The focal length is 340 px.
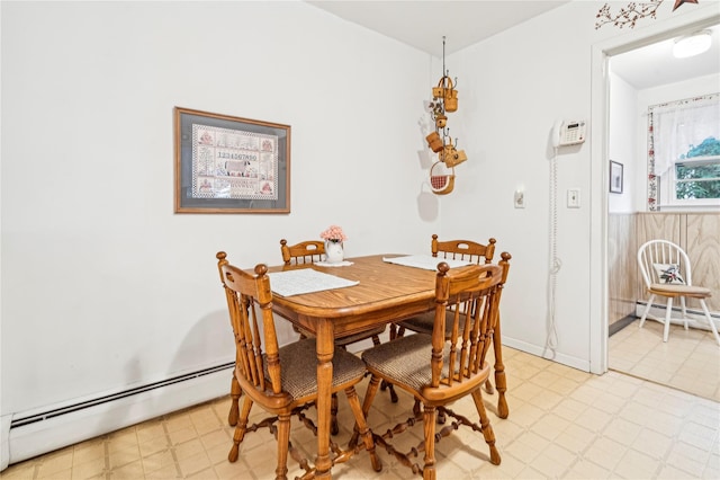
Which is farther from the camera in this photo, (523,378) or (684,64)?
(684,64)

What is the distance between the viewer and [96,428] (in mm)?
1658

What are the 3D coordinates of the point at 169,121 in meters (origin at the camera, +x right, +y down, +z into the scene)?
(-1.01, -0.63, 1.82)

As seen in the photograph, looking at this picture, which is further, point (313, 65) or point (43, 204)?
point (313, 65)

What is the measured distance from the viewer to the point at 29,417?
1.53 metres

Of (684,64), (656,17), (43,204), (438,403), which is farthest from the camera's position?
(684,64)

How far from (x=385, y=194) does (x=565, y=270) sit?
1.43m

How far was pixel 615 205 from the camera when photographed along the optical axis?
3.29 meters

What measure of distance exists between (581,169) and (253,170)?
2146mm

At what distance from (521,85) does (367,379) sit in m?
2.42

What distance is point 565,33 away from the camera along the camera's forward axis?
235 centimetres

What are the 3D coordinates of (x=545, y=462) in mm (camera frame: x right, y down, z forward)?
(797, 957, 1481)

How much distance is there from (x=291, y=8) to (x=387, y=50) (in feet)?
2.78

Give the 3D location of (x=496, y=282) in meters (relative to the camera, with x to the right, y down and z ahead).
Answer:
(0.52, 0.16, 1.31)

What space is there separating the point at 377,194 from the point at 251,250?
44.0 inches

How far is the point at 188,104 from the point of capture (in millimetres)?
1877

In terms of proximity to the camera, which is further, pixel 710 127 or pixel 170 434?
pixel 710 127

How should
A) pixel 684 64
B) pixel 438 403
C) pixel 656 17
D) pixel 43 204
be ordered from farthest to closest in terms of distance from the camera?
pixel 684 64, pixel 656 17, pixel 43 204, pixel 438 403

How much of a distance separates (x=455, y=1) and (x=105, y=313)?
2793 mm

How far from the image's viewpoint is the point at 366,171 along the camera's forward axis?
2.69 meters

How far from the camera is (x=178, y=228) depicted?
73.9 inches

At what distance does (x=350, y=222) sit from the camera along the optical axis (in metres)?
2.60

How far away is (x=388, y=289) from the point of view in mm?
1447
